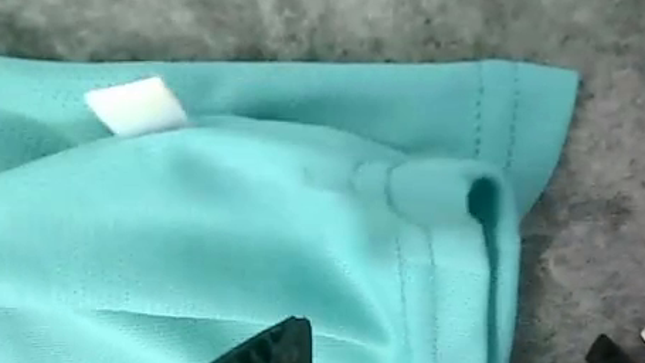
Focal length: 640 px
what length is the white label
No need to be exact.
It's 2 centimetres long.

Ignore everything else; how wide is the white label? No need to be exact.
I'd say 1 centimetre.

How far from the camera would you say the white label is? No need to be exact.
It's about 13 centimetres away.

